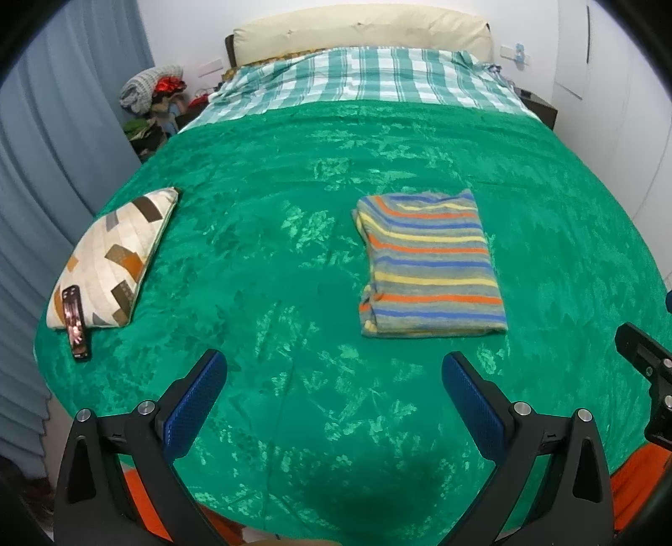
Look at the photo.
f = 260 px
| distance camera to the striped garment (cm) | 33 |
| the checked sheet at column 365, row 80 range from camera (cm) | 98 |
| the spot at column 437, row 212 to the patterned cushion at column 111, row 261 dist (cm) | 60 |
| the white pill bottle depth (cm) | no white pill bottle in view |
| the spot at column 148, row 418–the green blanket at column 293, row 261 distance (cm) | 33 |
